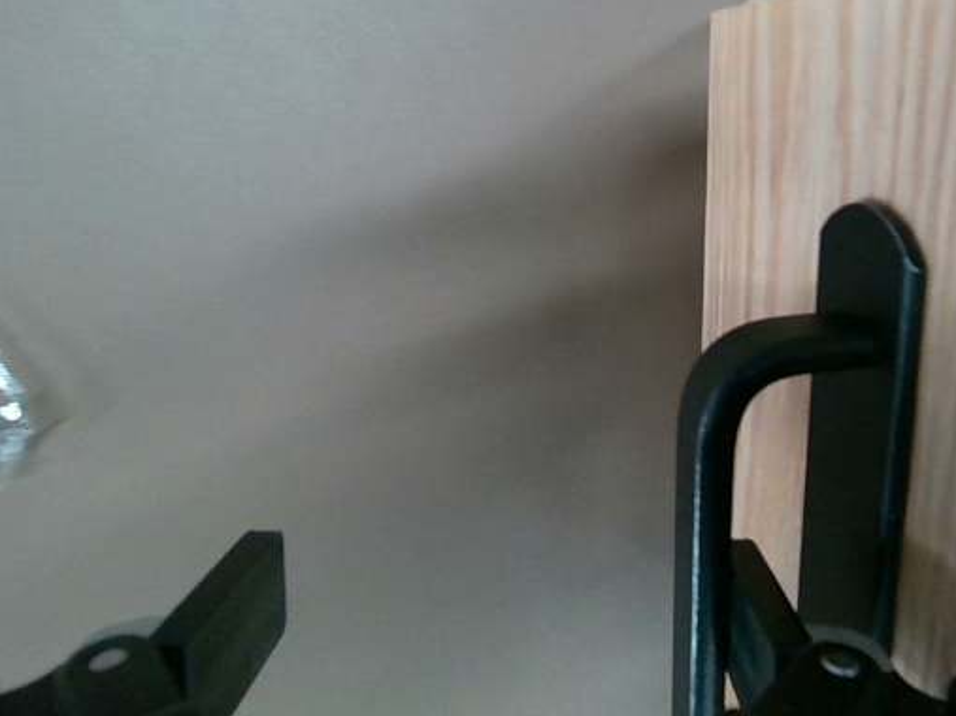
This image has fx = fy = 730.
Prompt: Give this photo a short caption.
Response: Gripper at a black handle on wood

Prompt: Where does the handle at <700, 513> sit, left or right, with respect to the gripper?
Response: Right.

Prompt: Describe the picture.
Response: A gripper's two dark fingers are near a black handle mounted on a piece of light wood, with a plain grey surface behind and something shiny at the left edge.

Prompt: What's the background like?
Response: It's a plain, greyish surface with soft shadows across it.

